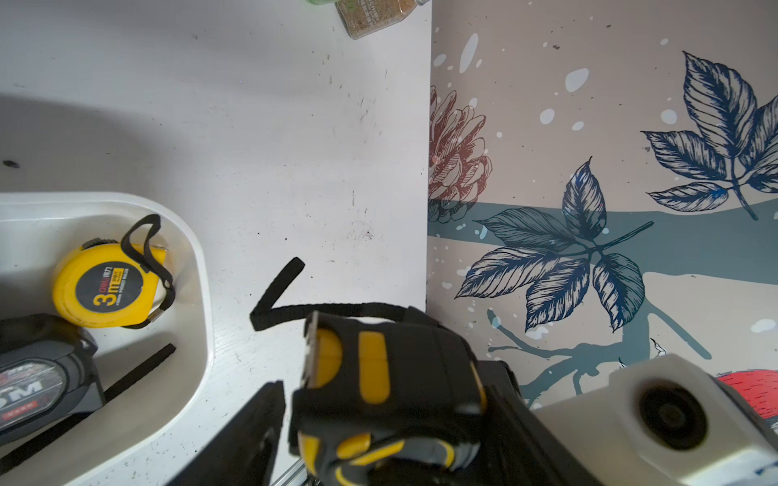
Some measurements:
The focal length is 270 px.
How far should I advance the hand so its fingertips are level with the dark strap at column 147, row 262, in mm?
About 108 mm.
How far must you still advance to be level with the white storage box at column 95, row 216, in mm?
Something like 123 mm.
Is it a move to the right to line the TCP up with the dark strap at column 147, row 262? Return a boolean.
false
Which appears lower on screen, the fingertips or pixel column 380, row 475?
Pixel column 380, row 475 is lower in the photo.
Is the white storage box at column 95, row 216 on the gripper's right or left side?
The answer is left.
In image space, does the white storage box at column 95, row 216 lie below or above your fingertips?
In the image, the white storage box at column 95, row 216 is above the fingertips.
